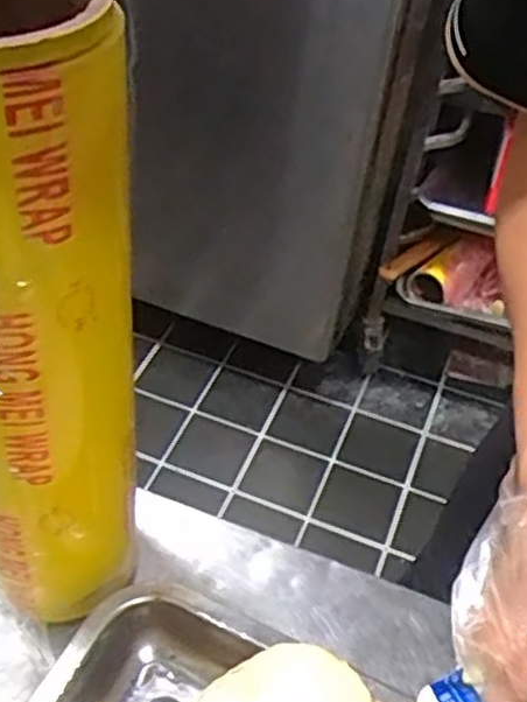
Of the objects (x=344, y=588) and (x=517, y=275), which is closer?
(x=517, y=275)

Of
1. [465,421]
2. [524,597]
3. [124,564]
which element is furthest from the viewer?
[465,421]

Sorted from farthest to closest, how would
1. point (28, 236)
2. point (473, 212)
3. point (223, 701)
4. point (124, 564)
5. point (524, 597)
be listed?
point (473, 212) > point (124, 564) > point (223, 701) > point (524, 597) > point (28, 236)

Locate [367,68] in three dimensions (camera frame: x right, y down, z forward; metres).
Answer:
(0.142, -0.388, 1.141)

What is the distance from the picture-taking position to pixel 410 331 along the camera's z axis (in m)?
1.741

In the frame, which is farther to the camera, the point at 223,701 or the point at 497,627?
the point at 223,701

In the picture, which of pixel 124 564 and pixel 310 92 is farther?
pixel 310 92

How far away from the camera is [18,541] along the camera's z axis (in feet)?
1.180

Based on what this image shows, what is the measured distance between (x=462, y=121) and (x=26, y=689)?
4.217 ft

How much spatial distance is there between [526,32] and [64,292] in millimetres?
212

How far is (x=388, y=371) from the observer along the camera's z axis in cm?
169.4

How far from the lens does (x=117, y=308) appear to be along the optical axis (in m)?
0.303

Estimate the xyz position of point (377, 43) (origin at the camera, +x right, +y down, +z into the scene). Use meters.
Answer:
(0.151, -0.411, 1.115)

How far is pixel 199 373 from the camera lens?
1.649 metres

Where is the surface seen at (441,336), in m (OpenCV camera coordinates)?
(0.383, -0.028, 1.746)

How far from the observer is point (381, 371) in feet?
5.555

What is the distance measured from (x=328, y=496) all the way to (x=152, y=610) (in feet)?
3.609

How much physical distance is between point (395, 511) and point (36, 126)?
130.9 centimetres

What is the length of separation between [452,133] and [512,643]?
1.256 m

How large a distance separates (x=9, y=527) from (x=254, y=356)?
138.3 cm

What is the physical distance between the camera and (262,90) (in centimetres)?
166.9

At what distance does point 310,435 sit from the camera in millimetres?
1576

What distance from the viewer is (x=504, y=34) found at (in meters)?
0.341
